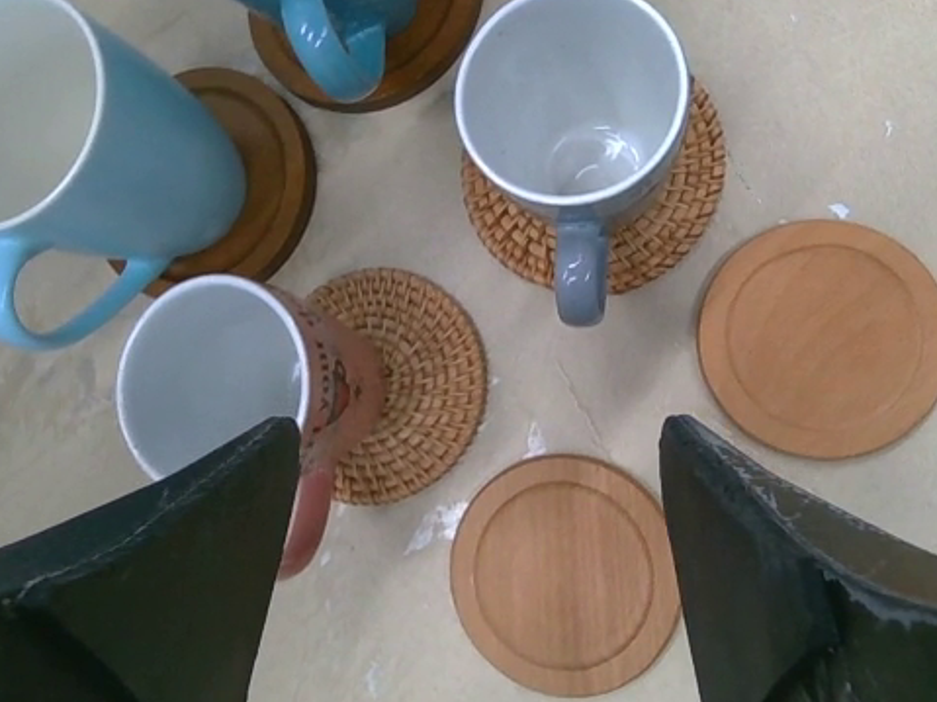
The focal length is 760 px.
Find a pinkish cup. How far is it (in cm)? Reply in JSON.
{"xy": [208, 378], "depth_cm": 27.0}
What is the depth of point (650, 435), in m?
0.296
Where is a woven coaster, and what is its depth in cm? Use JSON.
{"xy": [409, 388], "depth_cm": 31.4}
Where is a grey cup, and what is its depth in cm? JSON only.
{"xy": [570, 94], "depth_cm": 27.8}
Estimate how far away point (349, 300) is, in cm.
32.5
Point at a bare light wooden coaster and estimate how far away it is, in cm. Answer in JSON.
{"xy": [566, 573], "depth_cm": 29.1}
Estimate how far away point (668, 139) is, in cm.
21.4
